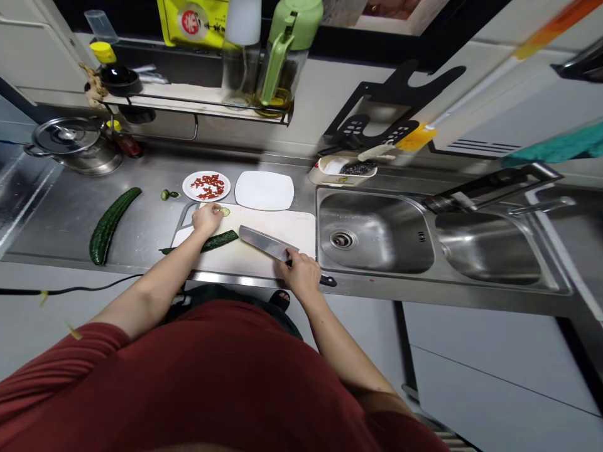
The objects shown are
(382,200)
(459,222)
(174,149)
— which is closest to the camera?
(174,149)

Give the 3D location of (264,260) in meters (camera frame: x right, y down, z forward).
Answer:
(-0.097, 0.122, 0.533)

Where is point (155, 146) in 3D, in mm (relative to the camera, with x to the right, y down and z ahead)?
(-490, -367, 563)

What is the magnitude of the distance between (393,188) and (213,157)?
647mm

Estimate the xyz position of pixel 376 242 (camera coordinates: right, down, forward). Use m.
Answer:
(0.272, 0.086, 0.918)

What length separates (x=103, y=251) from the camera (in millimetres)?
381

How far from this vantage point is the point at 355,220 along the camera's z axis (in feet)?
3.048

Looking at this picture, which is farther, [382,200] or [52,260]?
[382,200]

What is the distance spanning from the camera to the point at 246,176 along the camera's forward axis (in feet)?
1.955

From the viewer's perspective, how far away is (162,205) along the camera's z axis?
1.642 ft

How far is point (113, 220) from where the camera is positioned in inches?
16.29

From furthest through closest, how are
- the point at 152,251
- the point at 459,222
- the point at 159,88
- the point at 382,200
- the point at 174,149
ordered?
the point at 459,222 → the point at 382,200 → the point at 174,149 → the point at 152,251 → the point at 159,88

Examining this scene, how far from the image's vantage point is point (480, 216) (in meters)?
0.961

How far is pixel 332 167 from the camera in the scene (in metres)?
0.676

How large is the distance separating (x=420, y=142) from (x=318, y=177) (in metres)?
0.251

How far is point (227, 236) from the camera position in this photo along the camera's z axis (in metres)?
0.484

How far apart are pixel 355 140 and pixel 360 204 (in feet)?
1.360

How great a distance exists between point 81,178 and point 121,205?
0.712ft

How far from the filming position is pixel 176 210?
0.506 meters

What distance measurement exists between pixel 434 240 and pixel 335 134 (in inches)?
21.37

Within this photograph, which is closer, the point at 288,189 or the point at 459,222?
the point at 288,189

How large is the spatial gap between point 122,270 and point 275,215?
46.3cm

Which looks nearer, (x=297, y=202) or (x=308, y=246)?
(x=308, y=246)
